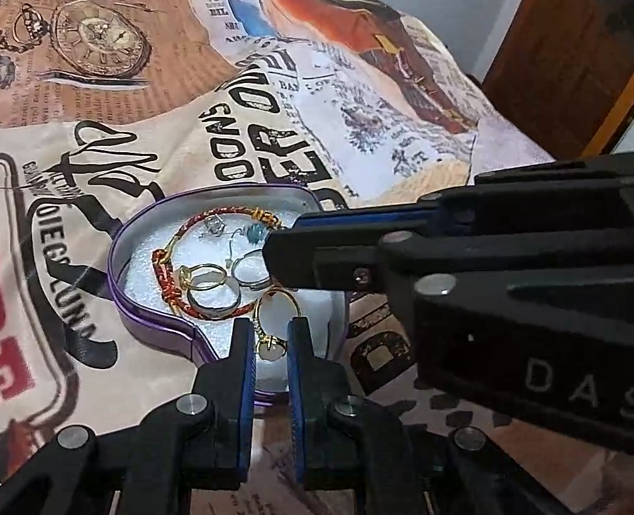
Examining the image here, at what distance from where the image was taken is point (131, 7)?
0.40m

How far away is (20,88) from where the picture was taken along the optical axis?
25.8cm

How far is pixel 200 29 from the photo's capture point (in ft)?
1.48

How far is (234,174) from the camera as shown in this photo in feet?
0.71

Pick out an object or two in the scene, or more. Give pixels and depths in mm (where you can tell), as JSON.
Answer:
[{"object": "wooden door", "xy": [568, 80], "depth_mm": 1454}, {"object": "bedspread", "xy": [34, 143], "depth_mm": 264}, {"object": "red-and-gold cord bracelet", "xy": [167, 272]}, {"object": "pale stone", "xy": [272, 349], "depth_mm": 143}, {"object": "purple heart-shaped tin", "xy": [122, 263], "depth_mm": 139}]

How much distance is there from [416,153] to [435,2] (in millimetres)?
1733

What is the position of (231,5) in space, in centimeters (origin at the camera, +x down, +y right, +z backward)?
(-39.9, -12.6, -50.8)

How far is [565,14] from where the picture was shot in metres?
1.33

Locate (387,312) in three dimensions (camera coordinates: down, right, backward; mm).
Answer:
(26, 34, -180)

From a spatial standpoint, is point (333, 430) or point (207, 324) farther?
point (207, 324)

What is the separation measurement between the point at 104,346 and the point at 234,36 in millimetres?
471

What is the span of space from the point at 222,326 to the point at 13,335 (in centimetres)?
9.8

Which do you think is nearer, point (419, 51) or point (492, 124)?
point (492, 124)

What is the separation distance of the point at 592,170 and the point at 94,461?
0.458ft

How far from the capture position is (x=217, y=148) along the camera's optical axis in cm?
22.1

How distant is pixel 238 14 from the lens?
50.4 cm

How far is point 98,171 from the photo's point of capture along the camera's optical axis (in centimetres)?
22.4

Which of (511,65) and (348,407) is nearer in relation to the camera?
(348,407)
